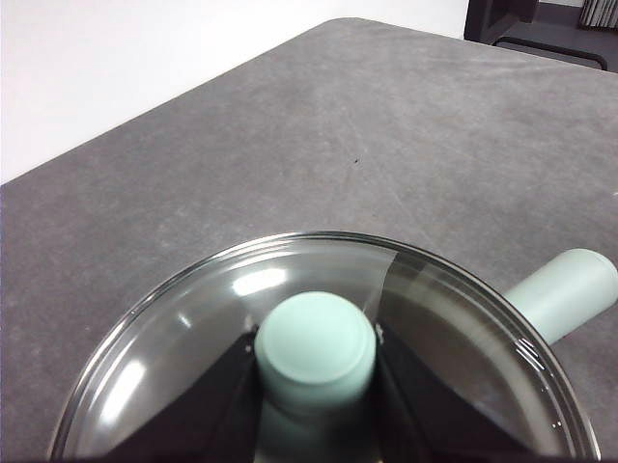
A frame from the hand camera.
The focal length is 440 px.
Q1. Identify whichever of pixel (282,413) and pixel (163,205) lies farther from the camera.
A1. Pixel (163,205) is the more distant one.

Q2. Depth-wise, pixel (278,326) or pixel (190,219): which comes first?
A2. The nearer one is pixel (278,326).

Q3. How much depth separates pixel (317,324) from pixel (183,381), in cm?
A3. Close to 5.4 centimeters.

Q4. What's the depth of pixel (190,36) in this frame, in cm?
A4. 58.2 centimeters, roughly.

